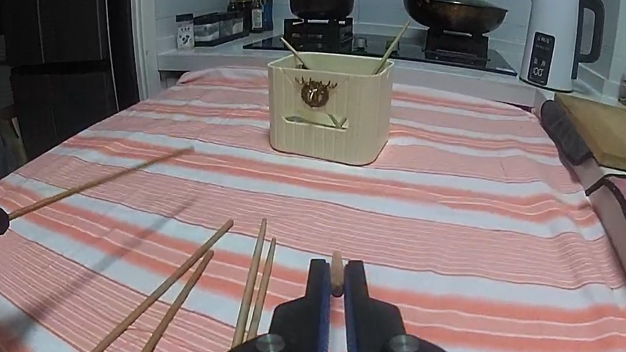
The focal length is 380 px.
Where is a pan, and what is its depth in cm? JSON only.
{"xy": [453, 10], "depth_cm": 89.8}
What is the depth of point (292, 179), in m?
0.471
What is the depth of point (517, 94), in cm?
77.3
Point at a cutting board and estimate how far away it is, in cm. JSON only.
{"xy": [620, 133], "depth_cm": 45.9}
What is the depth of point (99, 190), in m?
0.430
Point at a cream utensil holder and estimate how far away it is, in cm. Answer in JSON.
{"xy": [330, 108], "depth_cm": 48.9}
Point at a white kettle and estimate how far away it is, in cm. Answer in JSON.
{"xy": [560, 38], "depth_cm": 68.9}
